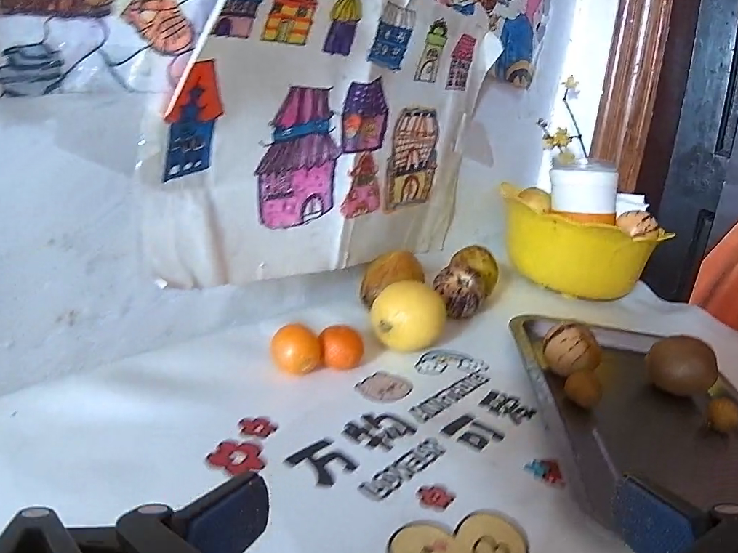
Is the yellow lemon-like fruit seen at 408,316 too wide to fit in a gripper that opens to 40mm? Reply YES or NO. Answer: YES.
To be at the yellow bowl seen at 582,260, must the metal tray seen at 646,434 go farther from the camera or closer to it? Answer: farther
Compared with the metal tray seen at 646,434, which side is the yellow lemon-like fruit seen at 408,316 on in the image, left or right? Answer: left
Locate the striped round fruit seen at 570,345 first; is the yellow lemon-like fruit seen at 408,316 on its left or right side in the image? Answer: left
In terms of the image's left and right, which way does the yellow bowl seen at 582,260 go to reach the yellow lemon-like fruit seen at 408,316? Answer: left
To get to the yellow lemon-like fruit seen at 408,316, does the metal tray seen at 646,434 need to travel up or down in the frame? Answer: up
